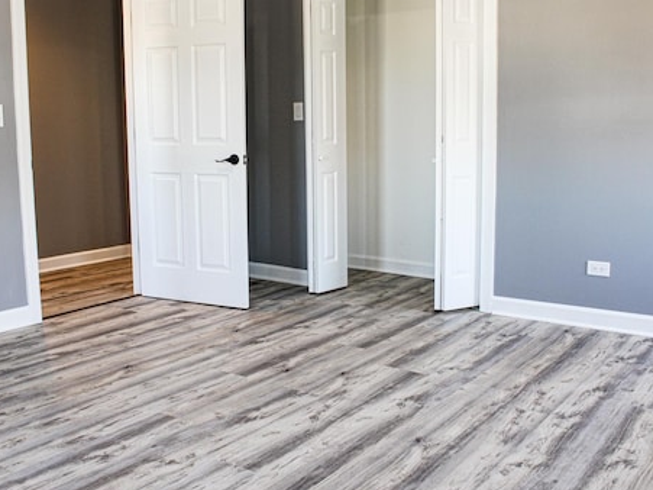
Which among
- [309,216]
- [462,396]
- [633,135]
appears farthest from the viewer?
[309,216]

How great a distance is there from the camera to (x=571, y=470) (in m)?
2.85

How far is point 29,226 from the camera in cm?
484

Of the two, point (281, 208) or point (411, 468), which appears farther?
point (281, 208)

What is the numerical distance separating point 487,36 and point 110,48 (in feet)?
12.1

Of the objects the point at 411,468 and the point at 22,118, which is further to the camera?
the point at 22,118

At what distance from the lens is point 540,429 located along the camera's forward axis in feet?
10.5

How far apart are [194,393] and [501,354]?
166 centimetres

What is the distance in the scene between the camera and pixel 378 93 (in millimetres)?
6420

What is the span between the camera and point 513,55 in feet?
15.8

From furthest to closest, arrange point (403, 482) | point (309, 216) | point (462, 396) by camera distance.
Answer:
point (309, 216)
point (462, 396)
point (403, 482)

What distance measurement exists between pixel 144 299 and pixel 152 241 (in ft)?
1.37

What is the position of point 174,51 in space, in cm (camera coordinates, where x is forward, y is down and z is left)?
(528, -131, 103)

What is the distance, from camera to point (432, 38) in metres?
6.08

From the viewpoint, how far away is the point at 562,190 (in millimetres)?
4730

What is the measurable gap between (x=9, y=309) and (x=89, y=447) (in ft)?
6.61

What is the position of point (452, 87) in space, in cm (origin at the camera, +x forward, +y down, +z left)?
(497, -100, -80)

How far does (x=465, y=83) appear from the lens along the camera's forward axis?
5017mm

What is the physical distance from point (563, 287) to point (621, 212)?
0.58 m

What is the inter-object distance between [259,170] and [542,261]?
241 cm

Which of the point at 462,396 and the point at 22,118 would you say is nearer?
the point at 462,396

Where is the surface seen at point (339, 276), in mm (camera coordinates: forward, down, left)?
(5845, 233, -98)

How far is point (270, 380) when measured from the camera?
383 cm
